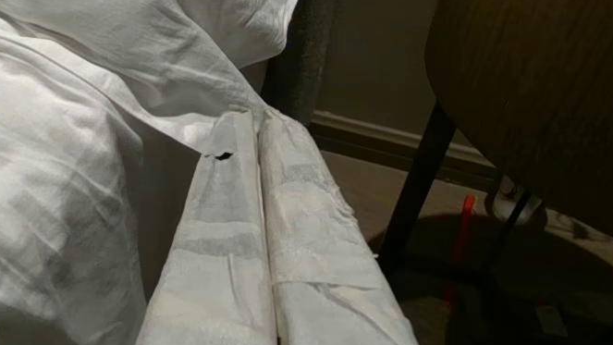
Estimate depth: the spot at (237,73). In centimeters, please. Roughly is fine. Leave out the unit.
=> 37
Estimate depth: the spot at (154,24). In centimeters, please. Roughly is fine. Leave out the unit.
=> 32
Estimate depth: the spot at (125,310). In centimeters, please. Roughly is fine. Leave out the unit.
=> 34
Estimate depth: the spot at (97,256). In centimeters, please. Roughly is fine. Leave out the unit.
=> 31
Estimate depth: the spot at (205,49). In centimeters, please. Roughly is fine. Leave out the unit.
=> 34
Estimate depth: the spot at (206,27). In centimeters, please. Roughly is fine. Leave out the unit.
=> 37
